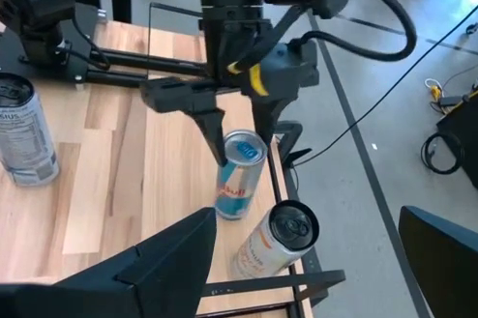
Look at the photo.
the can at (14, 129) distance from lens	338 mm
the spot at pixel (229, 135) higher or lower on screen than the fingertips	Higher
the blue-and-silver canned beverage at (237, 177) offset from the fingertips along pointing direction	232 mm
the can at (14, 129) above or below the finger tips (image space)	Above
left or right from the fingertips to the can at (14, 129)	Left
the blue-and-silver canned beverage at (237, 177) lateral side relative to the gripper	Left
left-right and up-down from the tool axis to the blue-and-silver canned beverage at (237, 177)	Left: 61 mm / down: 84 mm
